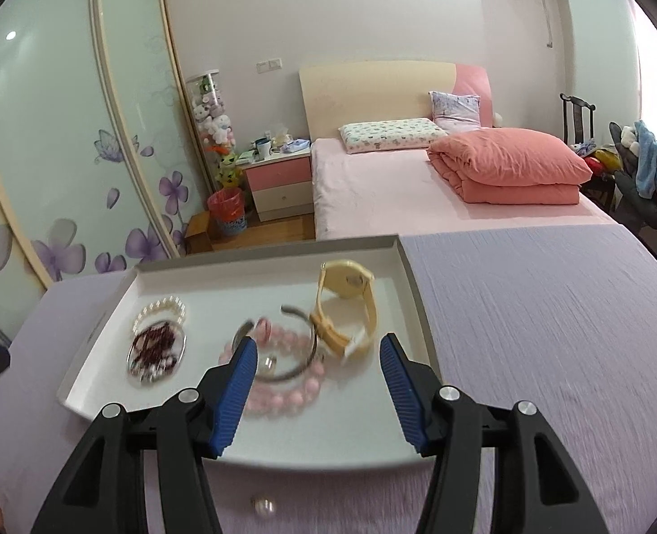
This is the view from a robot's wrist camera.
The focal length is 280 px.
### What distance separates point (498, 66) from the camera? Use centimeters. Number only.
151

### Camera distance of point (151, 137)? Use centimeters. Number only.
127

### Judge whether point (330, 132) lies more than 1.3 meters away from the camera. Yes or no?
Yes.

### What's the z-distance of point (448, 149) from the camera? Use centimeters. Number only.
106

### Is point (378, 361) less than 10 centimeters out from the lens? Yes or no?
No.

